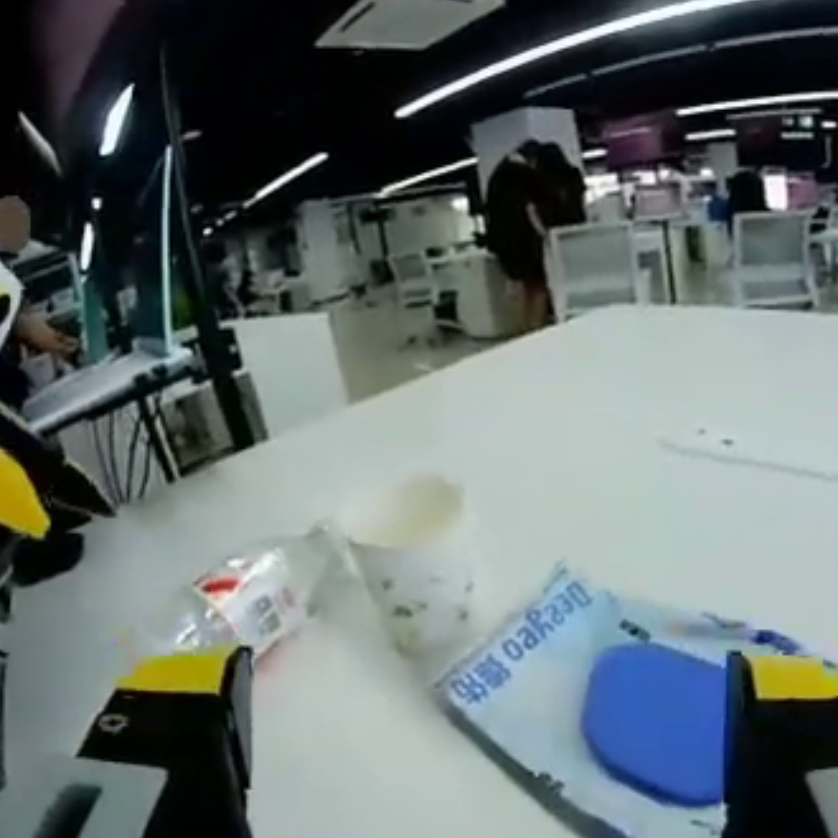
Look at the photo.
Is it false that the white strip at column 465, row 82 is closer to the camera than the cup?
Yes
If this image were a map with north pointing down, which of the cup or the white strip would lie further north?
The cup
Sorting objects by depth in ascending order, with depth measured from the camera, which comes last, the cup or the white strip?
The white strip
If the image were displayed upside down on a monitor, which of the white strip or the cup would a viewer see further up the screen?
The cup
